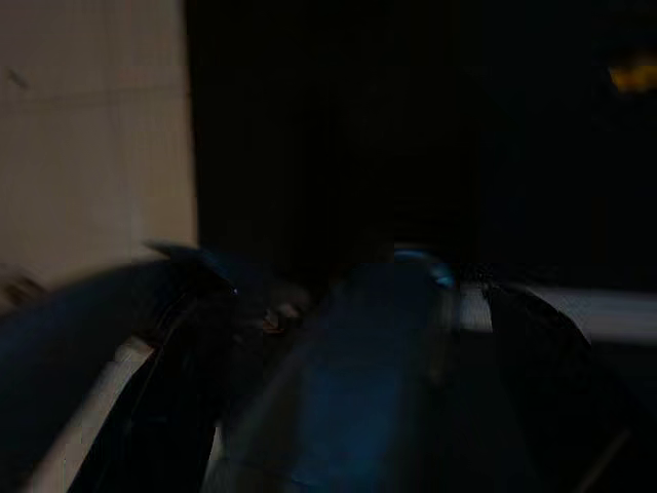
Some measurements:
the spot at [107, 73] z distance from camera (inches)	33
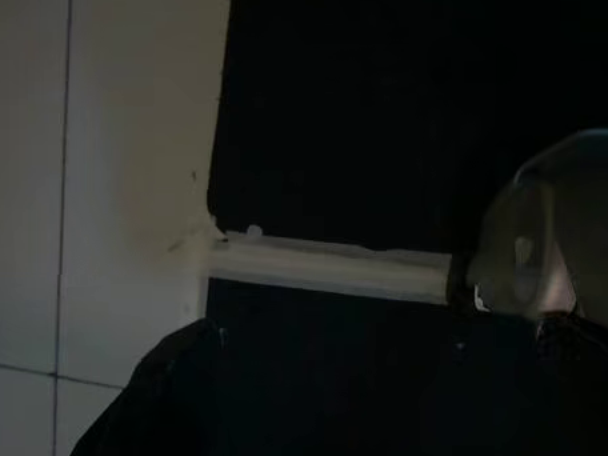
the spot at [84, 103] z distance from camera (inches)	22
